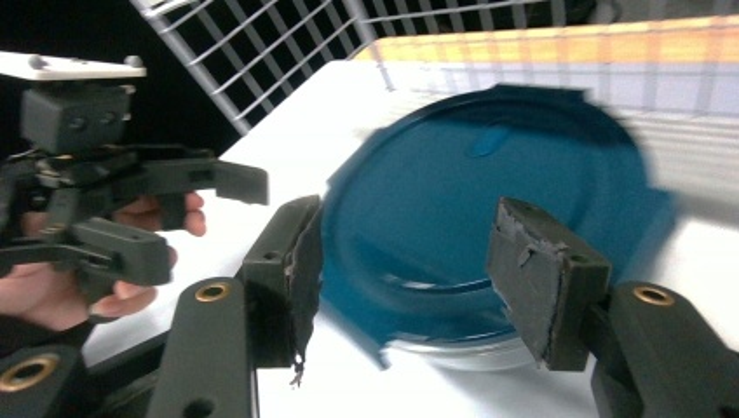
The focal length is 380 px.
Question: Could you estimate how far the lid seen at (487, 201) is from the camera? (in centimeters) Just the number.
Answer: 17.8

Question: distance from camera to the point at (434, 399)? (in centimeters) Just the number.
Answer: 19.5

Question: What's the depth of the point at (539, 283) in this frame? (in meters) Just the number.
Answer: 0.080

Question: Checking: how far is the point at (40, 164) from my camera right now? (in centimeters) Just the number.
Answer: 19.9

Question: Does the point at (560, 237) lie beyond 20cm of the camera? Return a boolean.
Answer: False

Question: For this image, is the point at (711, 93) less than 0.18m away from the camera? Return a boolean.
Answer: False

